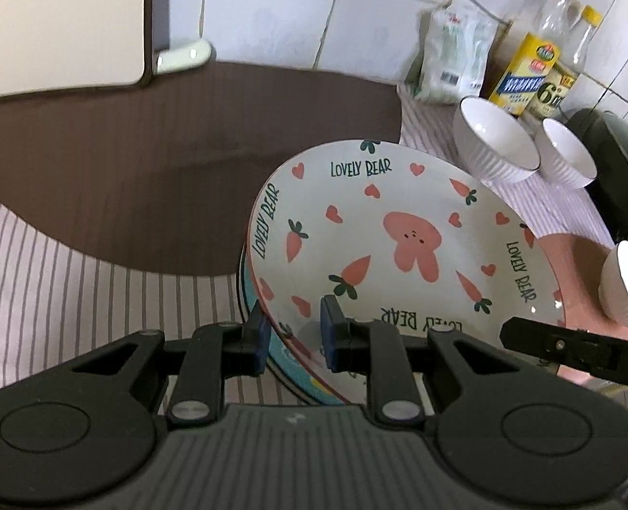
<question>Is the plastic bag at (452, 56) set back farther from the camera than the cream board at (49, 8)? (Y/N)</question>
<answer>Y</answer>
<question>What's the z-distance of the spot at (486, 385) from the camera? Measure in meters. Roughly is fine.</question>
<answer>0.07 m</answer>
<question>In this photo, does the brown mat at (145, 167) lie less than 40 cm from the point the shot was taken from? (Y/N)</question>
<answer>Y</answer>
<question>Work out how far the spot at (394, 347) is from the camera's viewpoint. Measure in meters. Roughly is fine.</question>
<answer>0.09 m</answer>
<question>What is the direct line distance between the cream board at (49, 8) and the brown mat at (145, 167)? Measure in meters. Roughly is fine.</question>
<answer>0.21 m</answer>
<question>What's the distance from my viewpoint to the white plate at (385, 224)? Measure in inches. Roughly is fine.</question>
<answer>9 in</answer>
